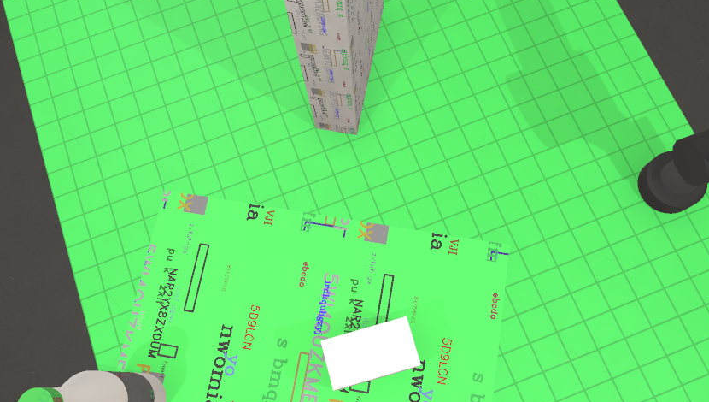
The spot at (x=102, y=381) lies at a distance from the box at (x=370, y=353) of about 10.1 inches.
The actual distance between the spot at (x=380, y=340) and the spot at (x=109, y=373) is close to 10.5 inches.
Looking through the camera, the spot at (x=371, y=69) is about 32.7 inches away.
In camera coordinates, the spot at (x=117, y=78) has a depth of 33.1 inches.
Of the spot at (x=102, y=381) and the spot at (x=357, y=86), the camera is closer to the spot at (x=102, y=381).
